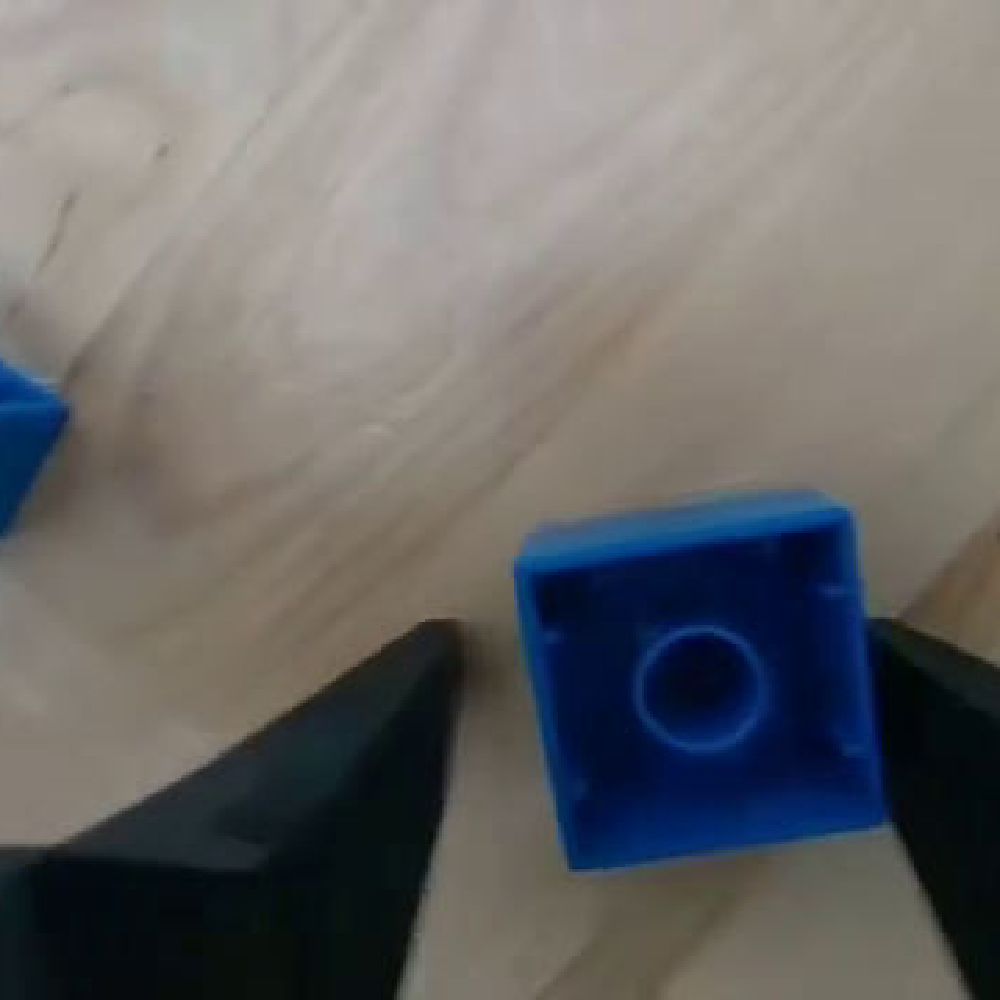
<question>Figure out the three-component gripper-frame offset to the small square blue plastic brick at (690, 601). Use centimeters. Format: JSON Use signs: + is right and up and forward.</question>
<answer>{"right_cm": 0.4, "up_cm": 1.2, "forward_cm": -0.7}</answer>
